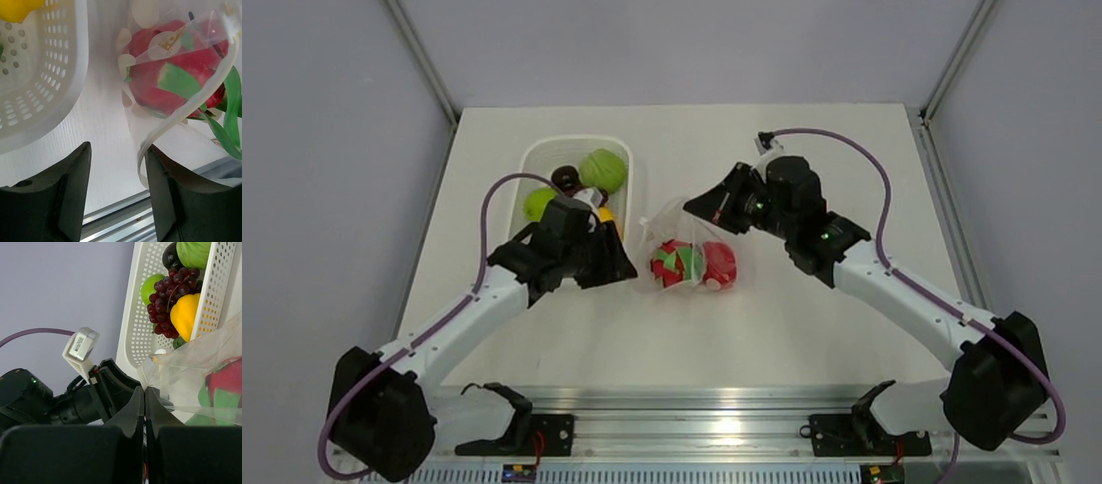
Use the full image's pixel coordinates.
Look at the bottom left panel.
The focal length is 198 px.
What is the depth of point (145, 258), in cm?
48.3
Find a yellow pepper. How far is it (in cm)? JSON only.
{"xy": [185, 312], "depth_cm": 36.1}
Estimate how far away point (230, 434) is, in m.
0.033
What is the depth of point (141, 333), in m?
0.521
